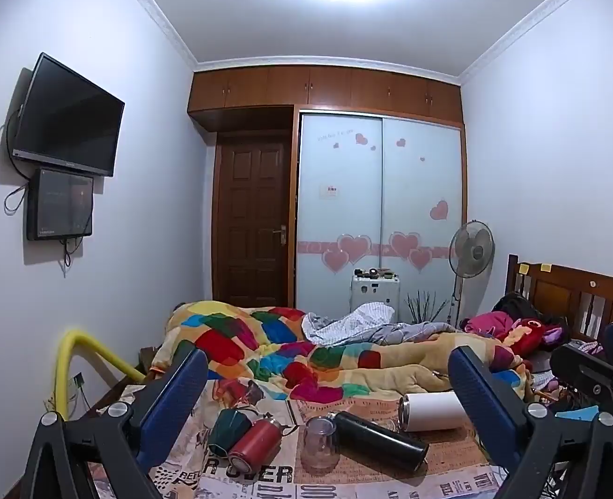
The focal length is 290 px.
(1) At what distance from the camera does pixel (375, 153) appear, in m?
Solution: 2.327
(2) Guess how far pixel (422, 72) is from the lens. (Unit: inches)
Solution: 86.2
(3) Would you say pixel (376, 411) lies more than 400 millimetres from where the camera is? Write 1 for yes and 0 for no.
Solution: 1
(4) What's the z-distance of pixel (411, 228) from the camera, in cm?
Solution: 235.1
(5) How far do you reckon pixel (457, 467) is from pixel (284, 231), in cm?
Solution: 275.2
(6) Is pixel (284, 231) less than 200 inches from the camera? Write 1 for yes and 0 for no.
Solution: 1
